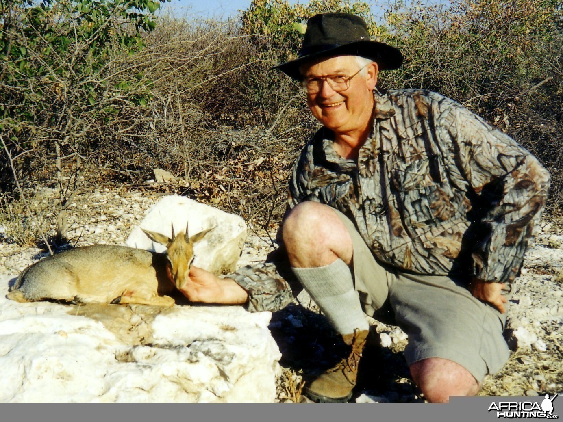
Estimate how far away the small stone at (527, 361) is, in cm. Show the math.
Edge pixels: (517, 360), (533, 360)
Actual size ≈ 12.6 cm
Apparent size = 533 − 517 = 16 px
Focal length ≈ 500 px
Distance from the camera = focal length × actual size / apparent size = 500 × 12.6 / 16 = 393.8 cm
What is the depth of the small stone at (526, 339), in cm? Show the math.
Edge pixels: (512, 335), (536, 335)
Actual size ≈ 19.6 cm
Apparent size = 536 − 512 = 24 px
Distance from the camera = focal length × actual size / apparent size = 500 × 19.6 / 24 = 408.3 cm
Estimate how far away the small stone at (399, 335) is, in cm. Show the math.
Edge pixels: (392, 342), (407, 335)
Actual size ≈ 14.5 cm
Apparent size = √((407 − 392)² + (342 − 335)²) = 17 px
Distance from the camera = focal length × actual size / apparent size = 500 × 14.5 / 17 = 426.5 cm
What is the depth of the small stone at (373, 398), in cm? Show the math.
Edge pixels: (355, 399), (388, 399)
Actual size ≈ 21.2 cm
Apparent size = 388 − 355 = 33 px
Distance from the camera = focal length × actual size / apparent size = 500 × 21.2 / 33 = 321.2 cm
